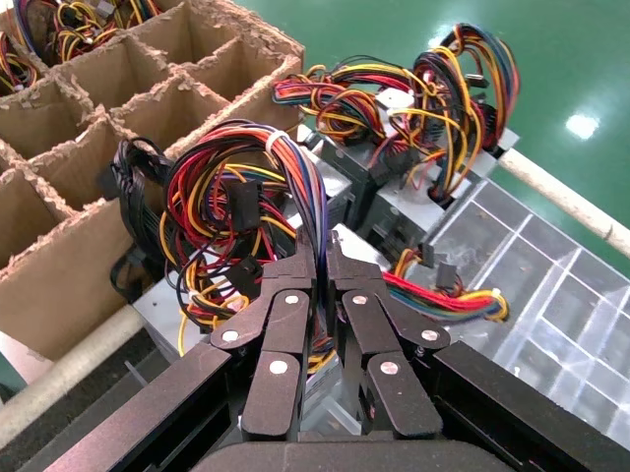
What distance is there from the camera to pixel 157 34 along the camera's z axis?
496 mm

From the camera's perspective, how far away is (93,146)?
1.322 feet

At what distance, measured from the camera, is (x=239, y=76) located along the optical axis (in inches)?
20.32

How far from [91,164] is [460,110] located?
13.89 inches

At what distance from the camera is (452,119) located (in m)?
0.396

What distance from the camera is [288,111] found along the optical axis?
48.5 cm

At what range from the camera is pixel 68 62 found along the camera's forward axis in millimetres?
433

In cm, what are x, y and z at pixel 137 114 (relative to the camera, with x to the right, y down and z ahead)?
(-18.2, -12.4, 42.8)

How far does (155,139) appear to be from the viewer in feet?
1.533

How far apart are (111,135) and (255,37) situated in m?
0.196

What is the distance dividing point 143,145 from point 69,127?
176mm

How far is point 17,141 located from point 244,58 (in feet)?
0.861

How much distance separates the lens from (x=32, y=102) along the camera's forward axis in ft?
1.361

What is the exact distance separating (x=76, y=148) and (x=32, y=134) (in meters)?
0.088

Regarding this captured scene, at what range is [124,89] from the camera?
0.508 m

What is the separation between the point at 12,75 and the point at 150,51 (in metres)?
0.140

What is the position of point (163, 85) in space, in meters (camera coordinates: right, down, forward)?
(-0.158, -0.158, 0.441)

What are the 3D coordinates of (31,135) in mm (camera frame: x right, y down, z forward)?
(-298, -106, 431)
